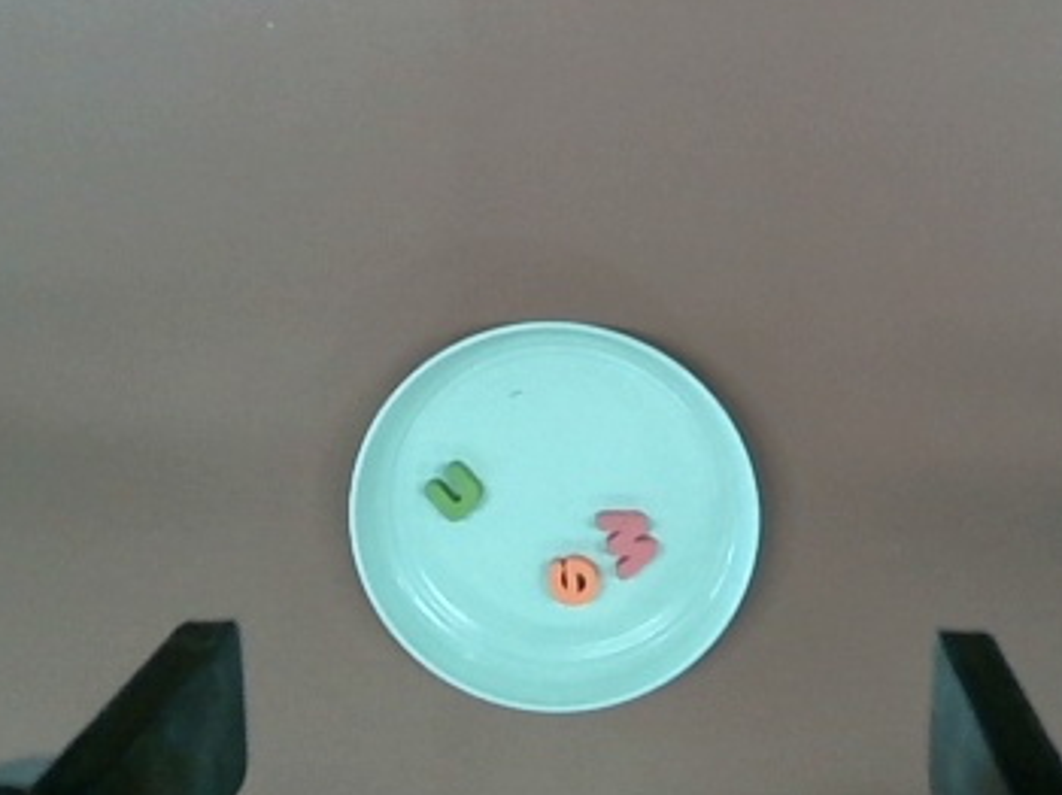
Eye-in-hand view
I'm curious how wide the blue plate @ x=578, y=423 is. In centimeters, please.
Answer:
About 19.7cm.
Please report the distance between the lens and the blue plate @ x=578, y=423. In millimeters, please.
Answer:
Close to 577mm.
